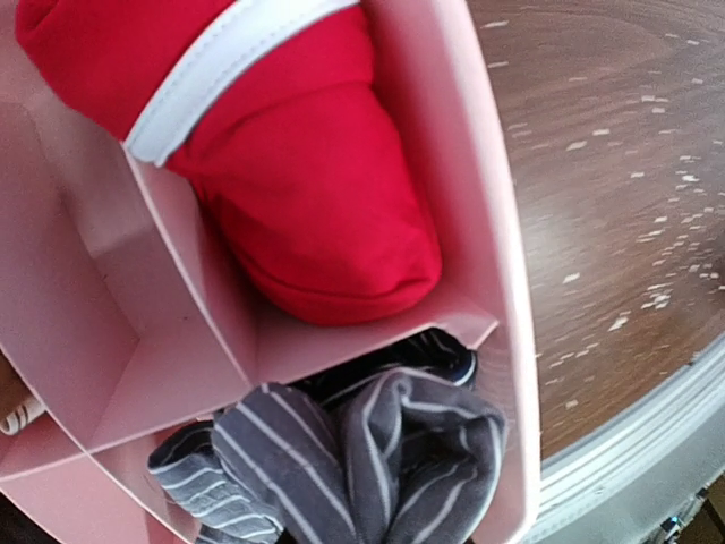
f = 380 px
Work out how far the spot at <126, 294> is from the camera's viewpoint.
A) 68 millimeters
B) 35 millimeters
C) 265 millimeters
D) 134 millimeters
D
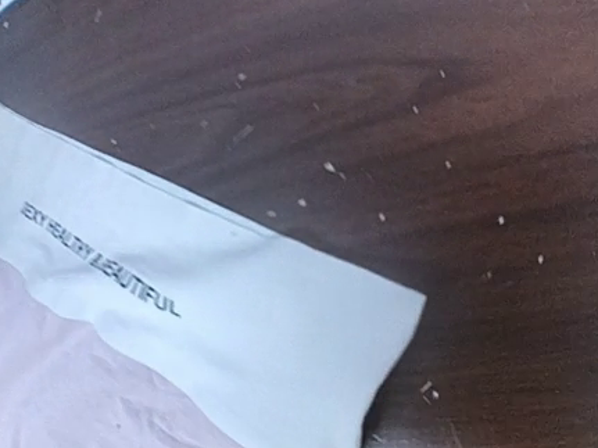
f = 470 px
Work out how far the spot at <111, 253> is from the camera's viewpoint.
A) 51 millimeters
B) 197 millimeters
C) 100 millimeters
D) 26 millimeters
B
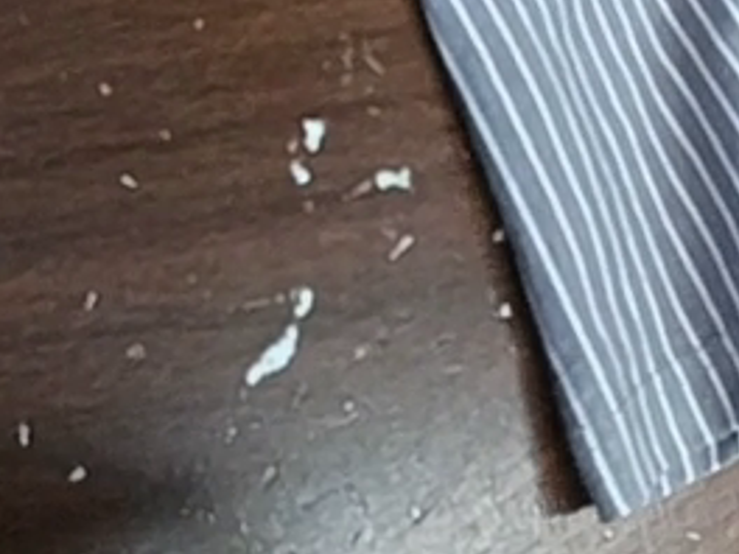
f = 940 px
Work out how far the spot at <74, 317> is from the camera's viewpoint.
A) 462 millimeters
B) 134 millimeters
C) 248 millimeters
B
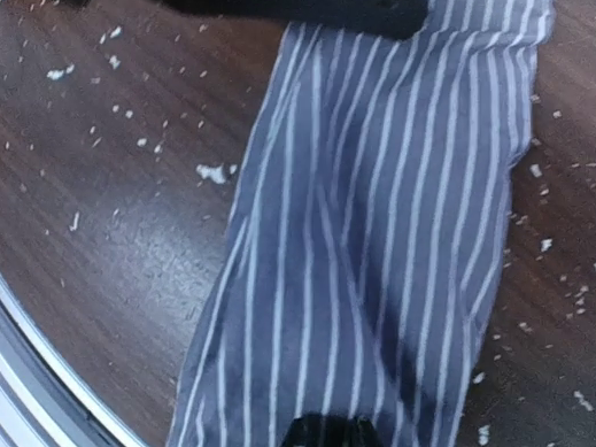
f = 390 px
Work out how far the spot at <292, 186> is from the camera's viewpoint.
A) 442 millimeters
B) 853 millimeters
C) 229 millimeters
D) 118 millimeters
D
